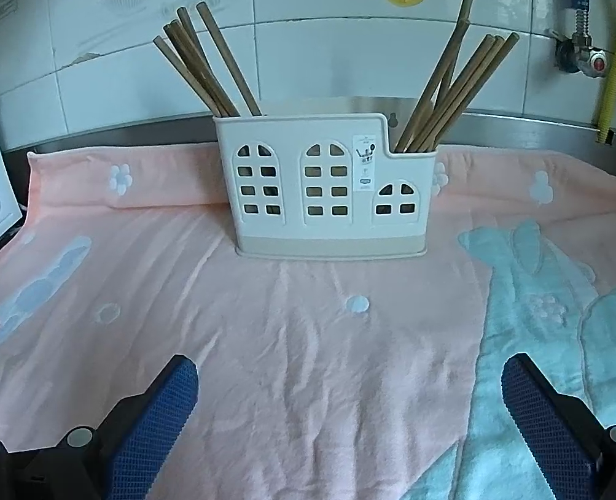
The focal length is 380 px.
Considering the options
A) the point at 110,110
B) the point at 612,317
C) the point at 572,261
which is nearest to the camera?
the point at 612,317

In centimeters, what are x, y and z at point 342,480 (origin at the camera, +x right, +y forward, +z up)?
(1.7, 18.6, -13.1)

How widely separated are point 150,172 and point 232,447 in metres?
0.381

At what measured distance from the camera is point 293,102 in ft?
1.427

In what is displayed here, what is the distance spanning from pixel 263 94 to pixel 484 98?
27.2 cm

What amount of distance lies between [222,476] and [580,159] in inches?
20.05

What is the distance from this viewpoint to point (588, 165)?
1.238 ft

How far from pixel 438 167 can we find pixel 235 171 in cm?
23.5

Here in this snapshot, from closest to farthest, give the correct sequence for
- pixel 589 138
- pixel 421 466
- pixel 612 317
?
pixel 421 466 → pixel 612 317 → pixel 589 138

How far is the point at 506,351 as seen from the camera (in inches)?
9.82

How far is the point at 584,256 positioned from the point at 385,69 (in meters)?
0.314

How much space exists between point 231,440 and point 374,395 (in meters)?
0.098

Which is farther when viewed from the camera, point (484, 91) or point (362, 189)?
point (484, 91)

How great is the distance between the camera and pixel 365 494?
0.177m

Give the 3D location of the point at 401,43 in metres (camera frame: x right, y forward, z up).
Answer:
(0.103, 0.380, 0.239)

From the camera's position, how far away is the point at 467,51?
1.212ft

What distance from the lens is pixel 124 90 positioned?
452mm

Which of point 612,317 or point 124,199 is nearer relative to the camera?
point 612,317

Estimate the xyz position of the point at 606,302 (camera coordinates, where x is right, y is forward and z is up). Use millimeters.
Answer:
(278, 271, -50)

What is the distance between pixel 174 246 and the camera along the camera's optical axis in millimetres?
402

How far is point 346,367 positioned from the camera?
0.257 meters

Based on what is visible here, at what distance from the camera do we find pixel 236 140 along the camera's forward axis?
313 mm
